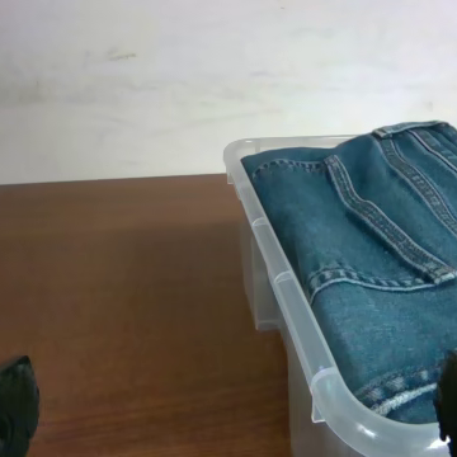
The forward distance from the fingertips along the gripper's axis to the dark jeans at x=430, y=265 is 11.4 centimeters.
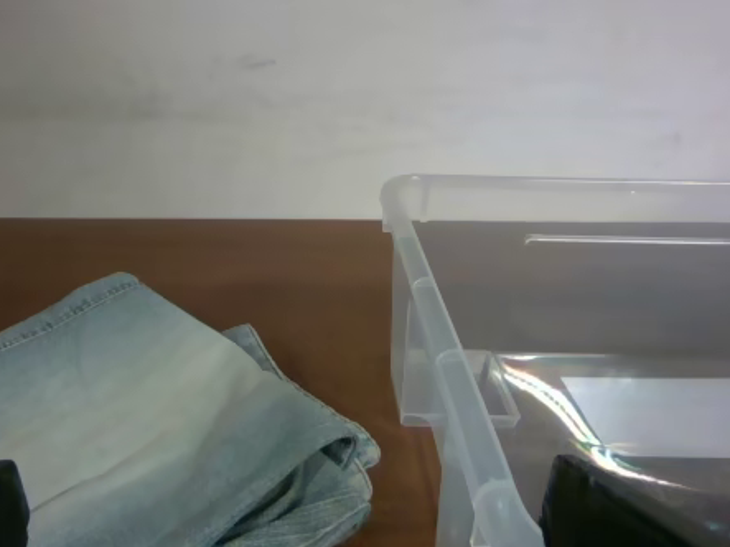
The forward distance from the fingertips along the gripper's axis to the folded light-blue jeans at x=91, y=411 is 17.8 centimeters.
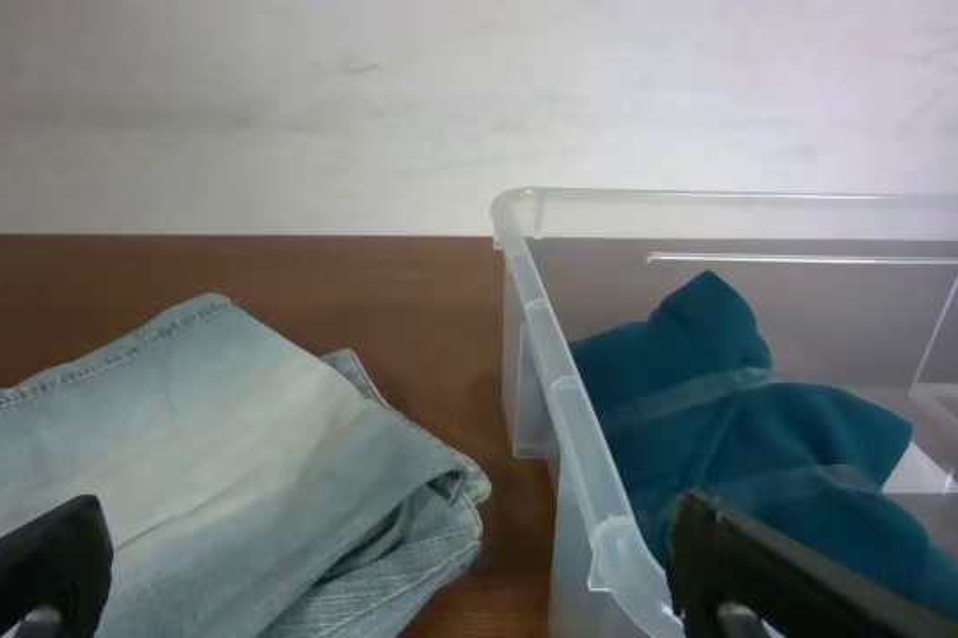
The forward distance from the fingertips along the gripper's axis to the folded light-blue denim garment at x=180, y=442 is 17.8 centimeters.
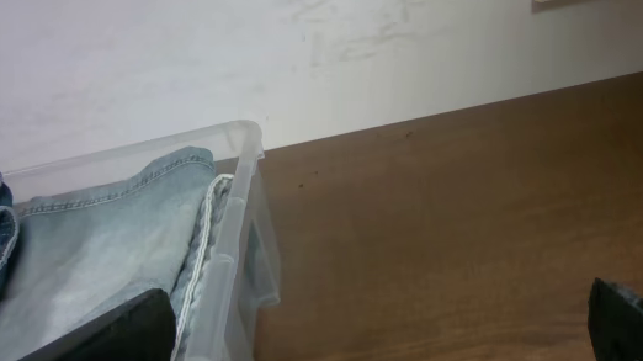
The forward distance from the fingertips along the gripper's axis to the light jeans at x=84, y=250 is 16.6 centimeters.
